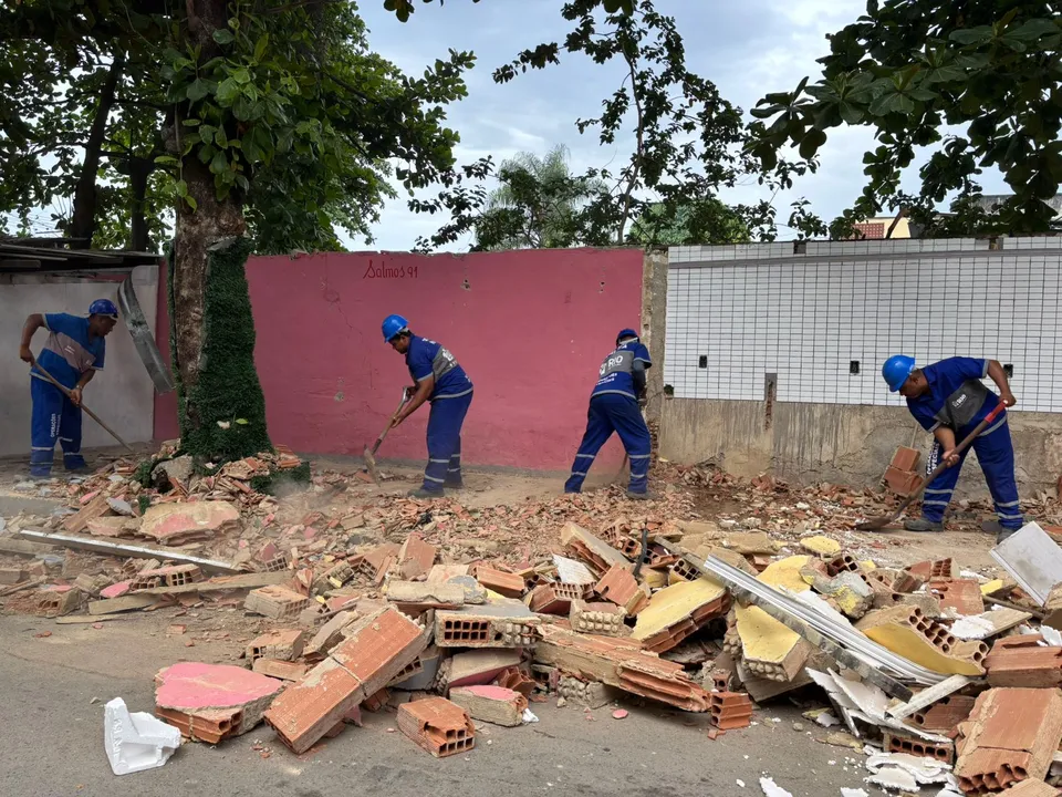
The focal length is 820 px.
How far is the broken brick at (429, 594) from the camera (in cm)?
398.2
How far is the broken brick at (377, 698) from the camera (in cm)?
353.5
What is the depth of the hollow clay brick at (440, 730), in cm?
323.6
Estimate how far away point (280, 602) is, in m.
4.73
